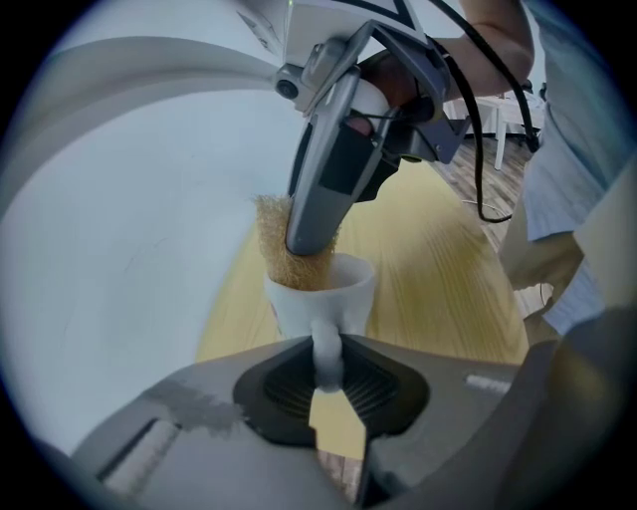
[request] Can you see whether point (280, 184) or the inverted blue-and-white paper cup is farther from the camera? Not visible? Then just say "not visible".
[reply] not visible
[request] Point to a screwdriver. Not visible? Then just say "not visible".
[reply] not visible
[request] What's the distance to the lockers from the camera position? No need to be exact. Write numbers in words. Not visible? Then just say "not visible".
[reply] not visible
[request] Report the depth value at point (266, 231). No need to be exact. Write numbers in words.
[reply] Nine centimetres
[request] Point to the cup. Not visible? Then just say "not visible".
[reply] (320, 300)
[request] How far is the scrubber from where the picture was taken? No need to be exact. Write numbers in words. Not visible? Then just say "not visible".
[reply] Nine centimetres
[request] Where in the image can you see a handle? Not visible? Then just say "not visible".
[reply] (326, 344)
